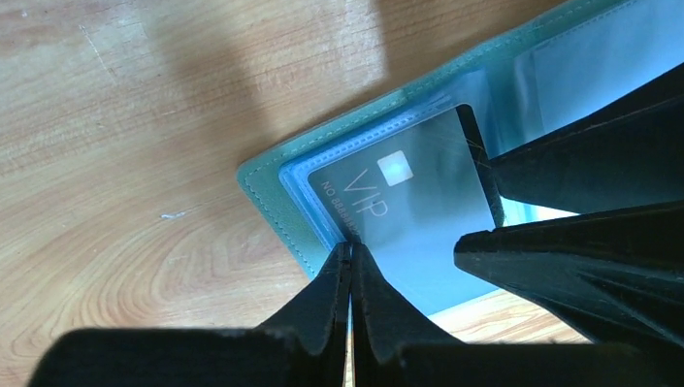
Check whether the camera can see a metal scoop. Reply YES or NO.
NO.
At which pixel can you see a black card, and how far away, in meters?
(410, 208), 0.142m
